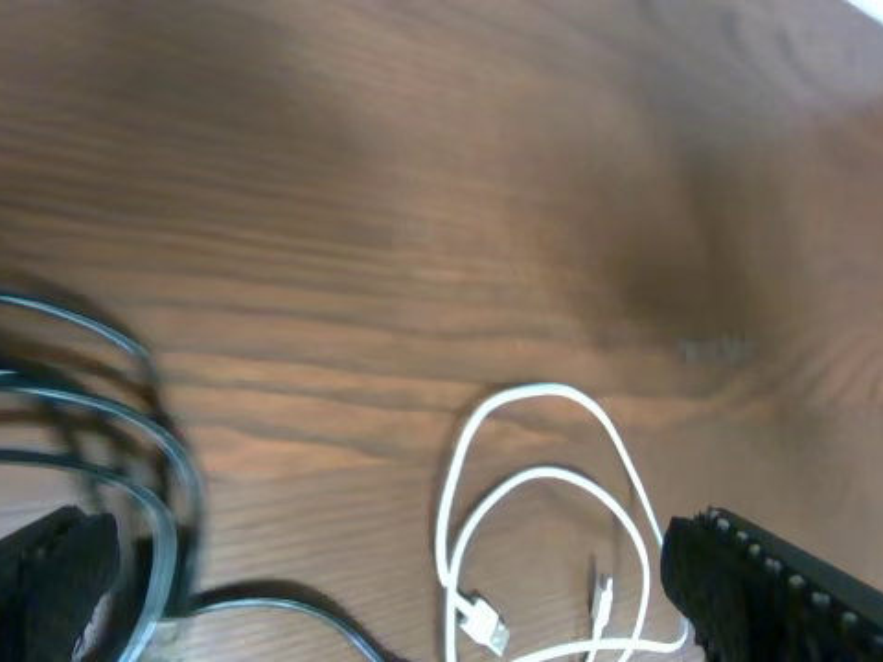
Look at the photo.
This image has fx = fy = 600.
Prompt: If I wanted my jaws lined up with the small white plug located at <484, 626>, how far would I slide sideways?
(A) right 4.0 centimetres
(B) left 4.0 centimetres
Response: (A)

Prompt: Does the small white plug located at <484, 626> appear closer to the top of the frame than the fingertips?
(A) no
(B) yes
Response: (A)

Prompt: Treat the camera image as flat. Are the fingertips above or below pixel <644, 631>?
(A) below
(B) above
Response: (B)

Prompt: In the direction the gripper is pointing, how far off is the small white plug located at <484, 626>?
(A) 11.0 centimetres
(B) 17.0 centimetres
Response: (A)

